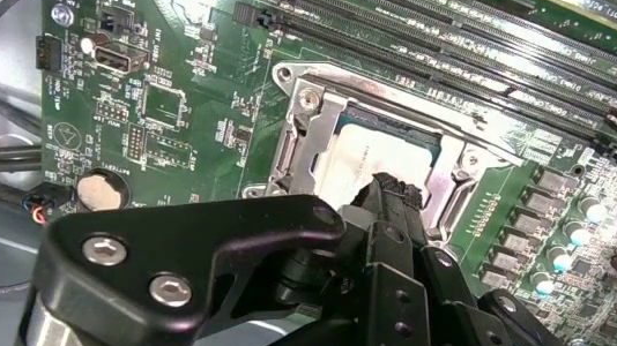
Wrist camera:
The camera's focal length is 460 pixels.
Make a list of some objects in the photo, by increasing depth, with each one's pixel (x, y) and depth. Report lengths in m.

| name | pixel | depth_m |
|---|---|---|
| cylindrical capacitor | [88, 44] | 0.168 |
| black memory slot | [525, 113] | 0.179 |
| cylindrical capacitor | [591, 207] | 0.188 |
| cylindrical capacitor | [578, 233] | 0.193 |
| cylindrical capacitor | [558, 256] | 0.200 |
| cylindrical capacitor | [542, 283] | 0.207 |

